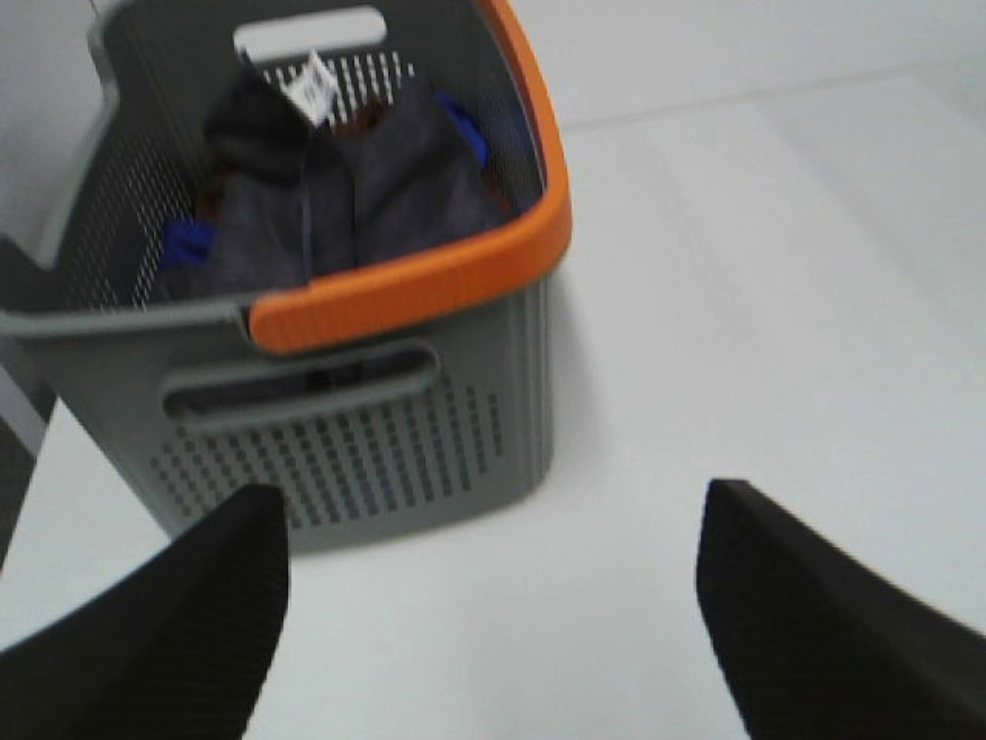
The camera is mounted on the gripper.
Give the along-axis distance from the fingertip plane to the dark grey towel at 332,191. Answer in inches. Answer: Approx. 16.5 in.
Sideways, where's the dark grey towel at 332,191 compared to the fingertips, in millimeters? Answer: About 102 mm to the left, I think.
